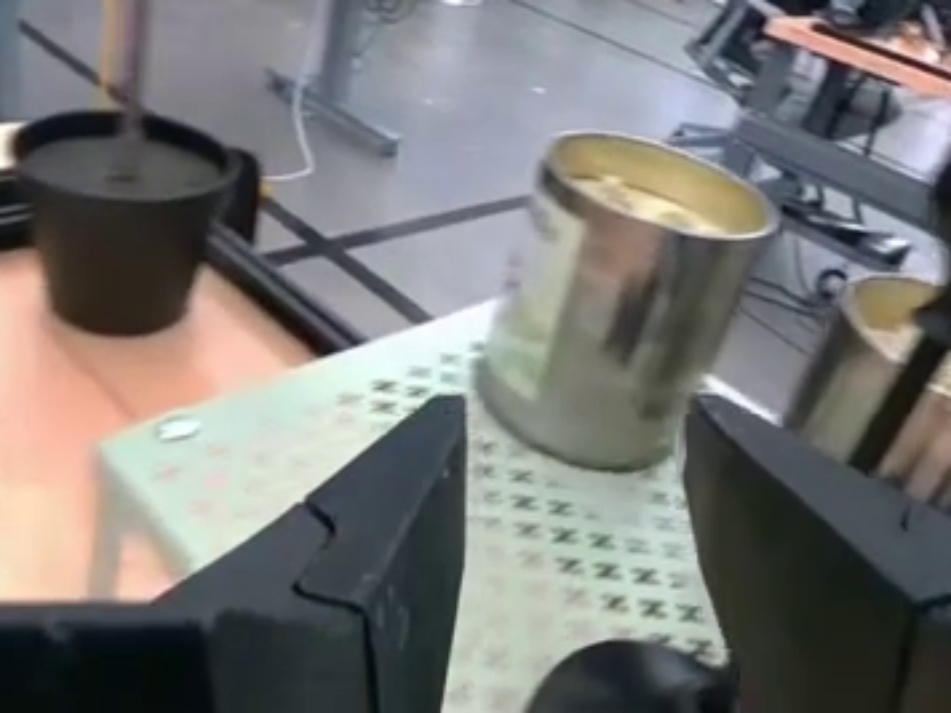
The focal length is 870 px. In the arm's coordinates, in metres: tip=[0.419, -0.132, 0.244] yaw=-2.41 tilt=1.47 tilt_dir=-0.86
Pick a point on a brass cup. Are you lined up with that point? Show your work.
Brass cup: at (623, 329)
Going straight down, the gripper lands: below the image
Offset right in the image ≈ 0.040 m
Offset up in the image ≈ 0.131 m
Image right, in the arm's axes = (cos(yaw), sin(yaw)) = (cos(-2.41), sin(-2.41)) = (-0.744, -0.668)
Image up, in the arm's axes = (-sin(yaw), cos(yaw)) = (0.668, -0.744)
Move = offset right * image right + offset up * image up = 0.040 * (-0.744, -0.668) + 0.131 * (0.668, -0.744) = (0.058, -0.124) m
Target = tip + move = (0.419, -0.132) + (0.058, -0.124) = (0.477, -0.256) m
Length of the move = sqrt(0.058^2 + (-0.124)^2) = 0.137 m
Lined up (within 0.02 m)? 0.137 >= 0.02, so no
